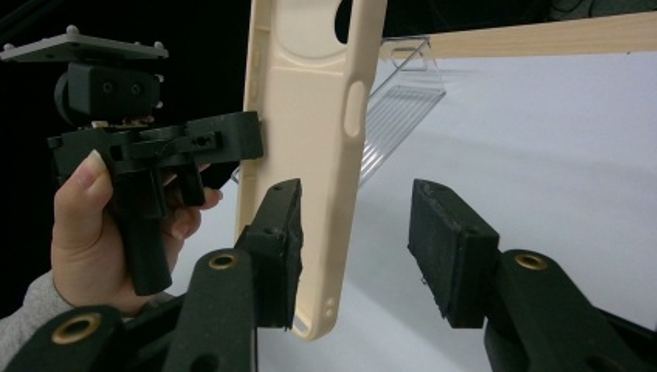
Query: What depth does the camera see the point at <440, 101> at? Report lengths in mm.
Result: 400mm
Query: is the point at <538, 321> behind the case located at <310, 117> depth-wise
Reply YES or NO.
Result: NO
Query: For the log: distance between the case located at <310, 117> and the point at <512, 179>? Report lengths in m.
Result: 0.215m
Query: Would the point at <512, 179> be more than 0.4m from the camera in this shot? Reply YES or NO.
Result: NO
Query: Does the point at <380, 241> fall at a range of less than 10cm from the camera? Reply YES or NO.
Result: NO
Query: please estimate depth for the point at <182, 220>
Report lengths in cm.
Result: 22.3cm
